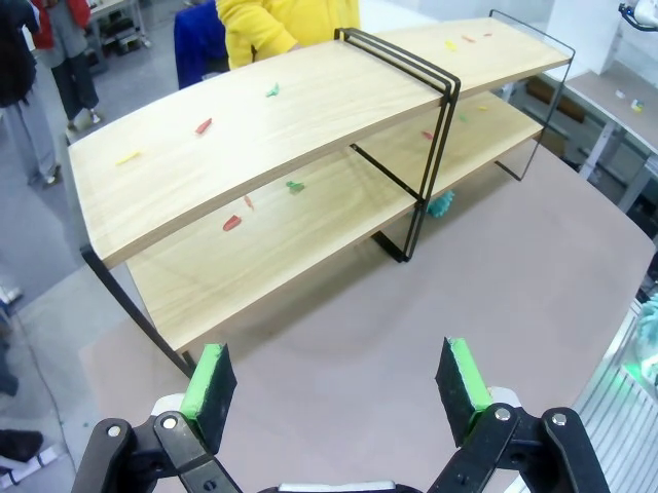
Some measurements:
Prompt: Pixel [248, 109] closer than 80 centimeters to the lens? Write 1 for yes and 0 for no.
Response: 1

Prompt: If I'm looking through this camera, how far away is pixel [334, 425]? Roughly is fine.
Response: around 50 centimeters

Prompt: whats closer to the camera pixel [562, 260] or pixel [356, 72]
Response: pixel [356, 72]

